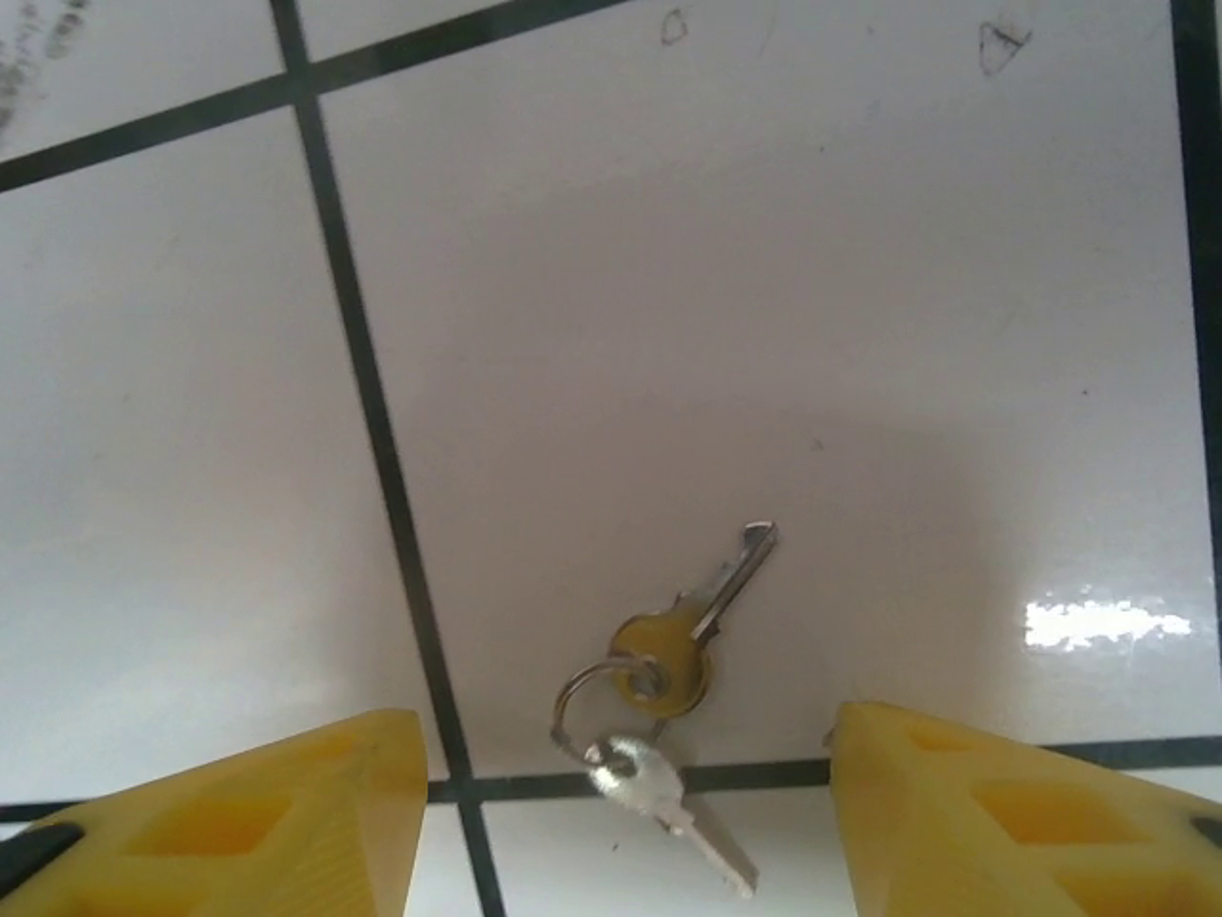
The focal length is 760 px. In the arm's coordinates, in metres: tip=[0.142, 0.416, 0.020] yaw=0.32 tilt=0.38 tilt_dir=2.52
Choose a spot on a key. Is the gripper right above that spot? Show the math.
Key: pixel (697, 614)
Where the gripper would land: (639, 715)
Gap right in the picture: about 0.008 m
Gap up in the picture: about 0.014 m
Picture right, in the arm's axes = (cos(yaw), sin(yaw)) = (cos(0.32), sin(0.32)) = (0.949, 0.315)
Picture up, in the arm's axes = (-sin(yaw), cos(yaw)) = (-0.315, 0.949)
Move = gap right * picture right + gap up * picture up = 0.008 * (0.949, 0.315) + 0.014 * (-0.315, 0.949) = (0.003, 0.016) m
Goal = tip + move = (0.142, 0.416) + (0.003, 0.016) = (0.145, 0.432) m
Distance to move = sqrt(0.003^2 + 0.016^2) = 0.016 m
Lined up (within 0.02 m)? 0.016 < 0.02, so yes
